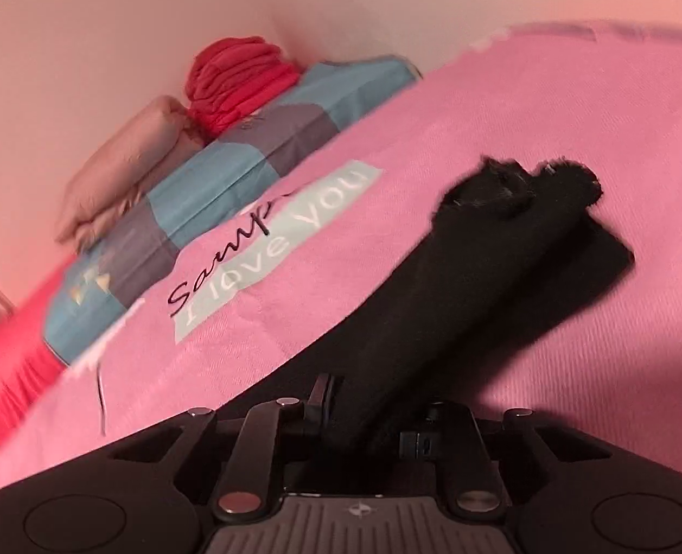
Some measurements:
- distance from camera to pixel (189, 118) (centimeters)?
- About 107.7 cm.
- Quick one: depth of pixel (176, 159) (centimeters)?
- Estimated at 100.3 cm.
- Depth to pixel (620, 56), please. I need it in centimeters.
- The depth is 24.5 cm.
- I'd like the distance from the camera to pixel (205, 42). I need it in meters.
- Somewhere near 1.144 m.
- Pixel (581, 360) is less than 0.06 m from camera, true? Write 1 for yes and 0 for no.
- 0
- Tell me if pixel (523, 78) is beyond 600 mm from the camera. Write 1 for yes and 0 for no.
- 0
